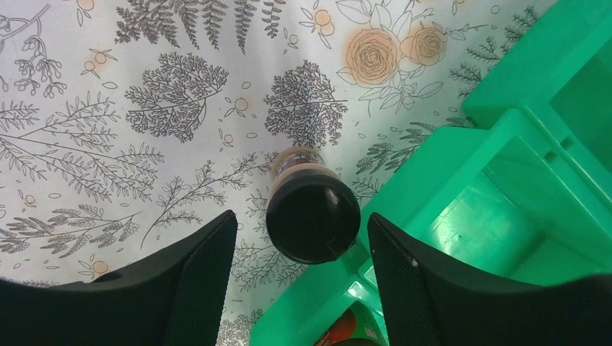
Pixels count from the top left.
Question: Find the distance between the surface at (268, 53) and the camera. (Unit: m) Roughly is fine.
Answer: 0.21 meters

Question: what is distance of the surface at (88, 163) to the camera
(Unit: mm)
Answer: 216 millimeters

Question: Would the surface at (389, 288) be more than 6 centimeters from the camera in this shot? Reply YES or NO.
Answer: YES

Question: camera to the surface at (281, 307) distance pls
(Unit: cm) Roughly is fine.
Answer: 23 centimeters

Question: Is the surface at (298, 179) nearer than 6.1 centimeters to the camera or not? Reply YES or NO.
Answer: NO

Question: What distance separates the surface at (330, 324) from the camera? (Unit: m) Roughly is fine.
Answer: 0.17 meters

